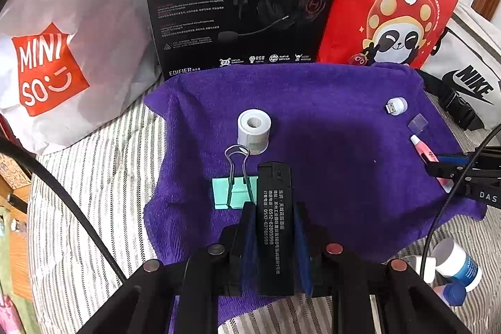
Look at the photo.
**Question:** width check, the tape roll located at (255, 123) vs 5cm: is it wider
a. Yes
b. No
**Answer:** b

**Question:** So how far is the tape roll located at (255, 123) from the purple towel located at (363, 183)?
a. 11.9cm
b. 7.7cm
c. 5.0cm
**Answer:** a

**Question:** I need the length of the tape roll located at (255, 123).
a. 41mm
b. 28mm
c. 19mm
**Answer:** a

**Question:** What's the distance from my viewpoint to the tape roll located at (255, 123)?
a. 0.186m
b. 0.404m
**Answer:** a

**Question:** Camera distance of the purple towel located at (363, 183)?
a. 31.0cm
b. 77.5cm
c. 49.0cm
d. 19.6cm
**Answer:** d

